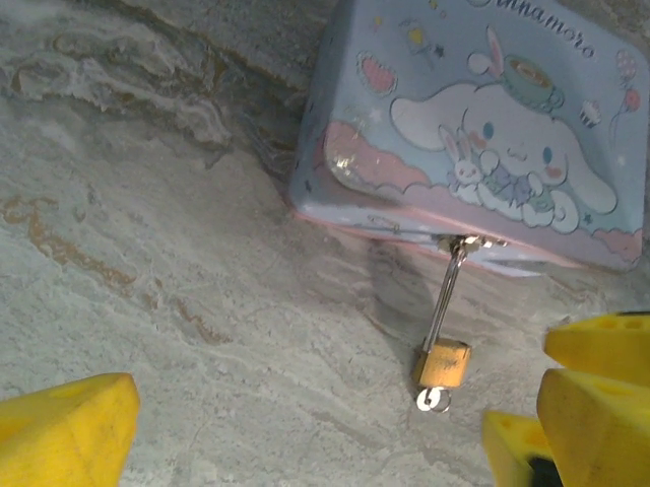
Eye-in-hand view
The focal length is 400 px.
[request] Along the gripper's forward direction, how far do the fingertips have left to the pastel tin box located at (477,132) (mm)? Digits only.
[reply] 110
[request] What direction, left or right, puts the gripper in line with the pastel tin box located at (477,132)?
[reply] right
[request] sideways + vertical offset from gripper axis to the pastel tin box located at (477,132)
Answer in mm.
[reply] 62 to the right, 41 up
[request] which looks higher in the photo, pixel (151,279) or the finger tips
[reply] pixel (151,279)
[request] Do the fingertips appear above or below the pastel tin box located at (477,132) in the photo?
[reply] below
